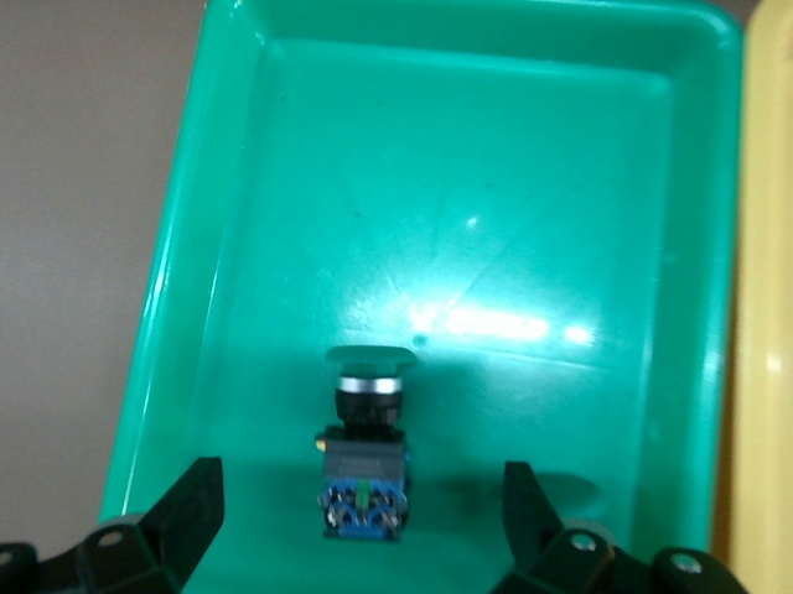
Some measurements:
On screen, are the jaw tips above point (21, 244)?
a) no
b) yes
a) no
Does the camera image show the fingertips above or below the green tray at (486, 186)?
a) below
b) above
a) below
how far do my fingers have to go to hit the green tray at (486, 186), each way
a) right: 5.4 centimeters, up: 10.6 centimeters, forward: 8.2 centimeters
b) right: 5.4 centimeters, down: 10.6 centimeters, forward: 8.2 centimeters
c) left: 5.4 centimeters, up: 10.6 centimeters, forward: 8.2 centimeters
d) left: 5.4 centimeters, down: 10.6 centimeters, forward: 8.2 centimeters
a) right: 5.4 centimeters, up: 10.6 centimeters, forward: 8.2 centimeters
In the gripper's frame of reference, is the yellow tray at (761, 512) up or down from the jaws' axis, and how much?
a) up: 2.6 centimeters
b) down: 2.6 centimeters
b) down: 2.6 centimeters
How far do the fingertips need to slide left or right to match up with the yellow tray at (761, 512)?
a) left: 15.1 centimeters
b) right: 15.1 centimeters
b) right: 15.1 centimeters
